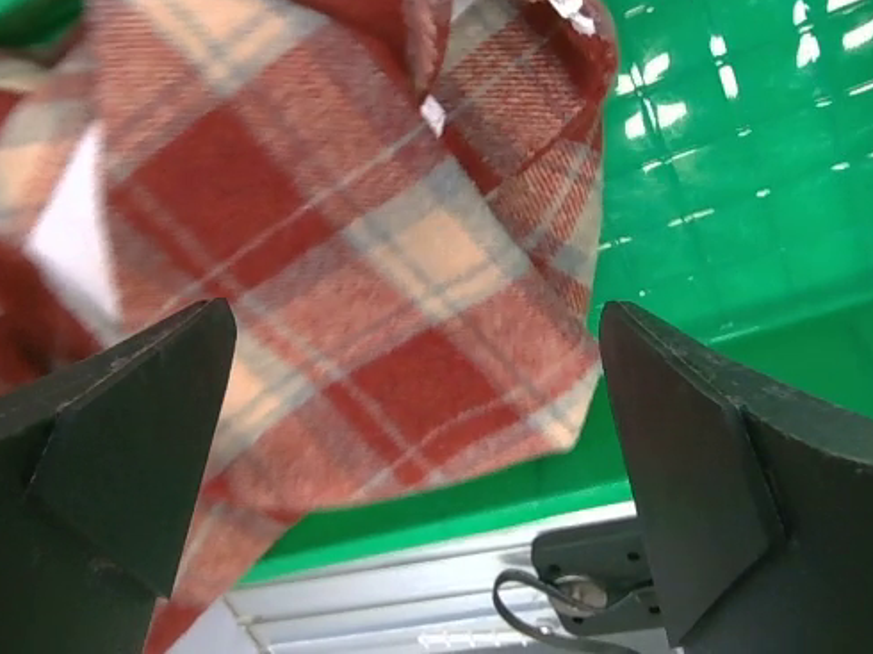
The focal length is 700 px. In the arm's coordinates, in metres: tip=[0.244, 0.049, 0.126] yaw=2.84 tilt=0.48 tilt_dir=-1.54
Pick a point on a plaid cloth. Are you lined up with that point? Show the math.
Plaid cloth: pixel (398, 257)
Going straight down, the gripper lands at: (453, 210)
Error right in the picture: about -0.016 m
Error up in the picture: about -0.015 m
Picture right, in the arm's axes = (cos(yaw), sin(yaw)) = (cos(2.84), sin(2.84)) = (-0.955, 0.297)
Picture up, in the arm's axes = (-sin(yaw), cos(yaw)) = (-0.297, -0.955)
Move = error right * picture right + error up * picture up = -0.016 * (-0.955, 0.297) + (-0.015) * (-0.297, -0.955) = (0.020, 0.010) m
Goal = tip + move = (0.244, 0.049) + (0.020, 0.010) = (0.264, 0.059) m
Length of the move = sqrt(0.020^2 + 0.010^2) = 0.022 m
Lined up (within 0.02 m)? 0.022 >= 0.02, so no
